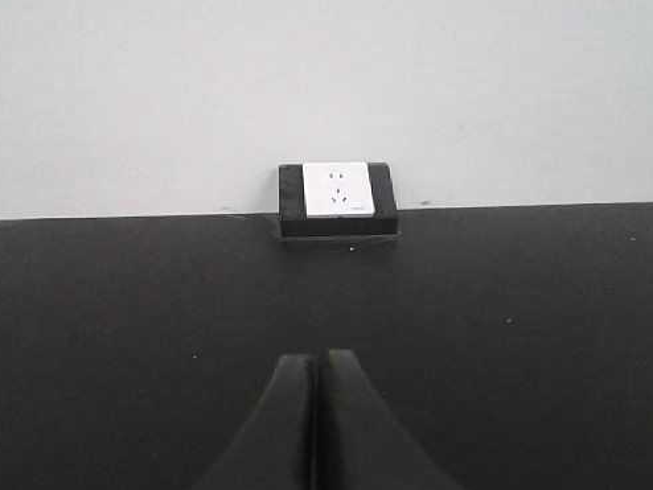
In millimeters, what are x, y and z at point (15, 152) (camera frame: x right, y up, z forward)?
(-392, 117, 819)

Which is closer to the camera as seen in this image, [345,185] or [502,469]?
[502,469]

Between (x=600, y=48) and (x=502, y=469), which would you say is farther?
(x=600, y=48)

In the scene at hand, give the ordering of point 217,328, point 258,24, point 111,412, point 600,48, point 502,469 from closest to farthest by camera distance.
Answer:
point 502,469 → point 111,412 → point 217,328 → point 258,24 → point 600,48

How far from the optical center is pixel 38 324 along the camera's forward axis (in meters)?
0.61

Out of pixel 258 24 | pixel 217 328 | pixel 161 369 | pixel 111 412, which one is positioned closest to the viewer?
pixel 111 412

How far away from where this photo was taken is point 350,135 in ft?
2.80

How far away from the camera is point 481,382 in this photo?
1.766ft

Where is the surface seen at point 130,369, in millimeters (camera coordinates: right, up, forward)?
(-165, -104, 550)

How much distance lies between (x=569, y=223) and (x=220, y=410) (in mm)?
551

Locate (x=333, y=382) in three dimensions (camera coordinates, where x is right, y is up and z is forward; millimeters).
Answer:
(1, -22, 105)

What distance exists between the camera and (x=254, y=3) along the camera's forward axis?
77.5 centimetres

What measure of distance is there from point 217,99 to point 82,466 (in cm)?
50.1

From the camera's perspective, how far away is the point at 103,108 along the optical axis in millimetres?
809

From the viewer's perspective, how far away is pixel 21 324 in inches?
24.20

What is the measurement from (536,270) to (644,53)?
1.131ft

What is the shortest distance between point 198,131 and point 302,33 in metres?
0.18

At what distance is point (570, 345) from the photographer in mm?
591

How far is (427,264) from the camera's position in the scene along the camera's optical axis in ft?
2.42

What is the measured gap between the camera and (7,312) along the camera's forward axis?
2.085ft

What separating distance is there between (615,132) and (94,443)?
0.75 metres

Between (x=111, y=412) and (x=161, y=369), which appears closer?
(x=111, y=412)

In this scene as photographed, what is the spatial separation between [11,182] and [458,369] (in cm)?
61.4
